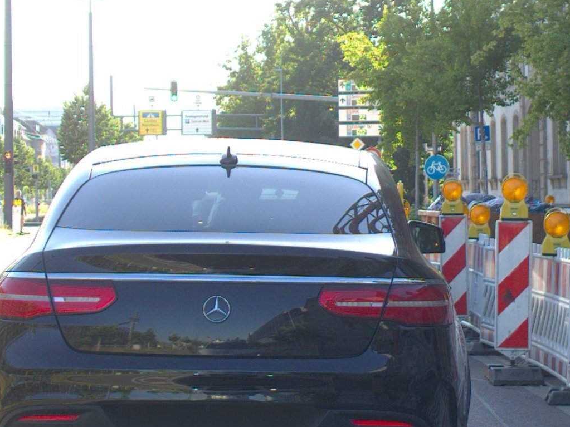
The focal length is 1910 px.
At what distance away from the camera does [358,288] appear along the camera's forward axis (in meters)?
7.08

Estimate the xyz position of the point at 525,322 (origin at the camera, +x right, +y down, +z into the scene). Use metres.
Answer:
(1.93, 0.86, 15.29)

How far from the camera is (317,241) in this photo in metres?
7.21

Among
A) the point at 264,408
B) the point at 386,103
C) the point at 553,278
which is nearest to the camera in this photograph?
the point at 264,408

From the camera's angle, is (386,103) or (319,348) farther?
(386,103)

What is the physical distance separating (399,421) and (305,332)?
1.60ft

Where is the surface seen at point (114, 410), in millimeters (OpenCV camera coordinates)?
(-625, 718, 7001)

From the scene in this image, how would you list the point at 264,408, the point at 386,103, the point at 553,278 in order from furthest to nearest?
the point at 386,103 > the point at 553,278 > the point at 264,408

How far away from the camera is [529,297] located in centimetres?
1532

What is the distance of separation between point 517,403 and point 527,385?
1070mm

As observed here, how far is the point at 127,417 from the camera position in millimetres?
7031

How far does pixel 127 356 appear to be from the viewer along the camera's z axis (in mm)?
7025

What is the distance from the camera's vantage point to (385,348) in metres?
7.12

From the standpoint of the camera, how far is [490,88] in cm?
4353

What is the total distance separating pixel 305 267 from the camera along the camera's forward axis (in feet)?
23.2

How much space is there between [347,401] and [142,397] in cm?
76

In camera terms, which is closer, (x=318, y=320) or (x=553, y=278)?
(x=318, y=320)

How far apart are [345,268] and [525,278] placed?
834 cm

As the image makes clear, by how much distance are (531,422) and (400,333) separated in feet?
19.5

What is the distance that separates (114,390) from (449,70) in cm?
3703

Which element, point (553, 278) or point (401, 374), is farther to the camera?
point (553, 278)

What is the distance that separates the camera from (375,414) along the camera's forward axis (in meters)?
7.09

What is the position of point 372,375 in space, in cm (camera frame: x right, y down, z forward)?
(33, 60, 709)
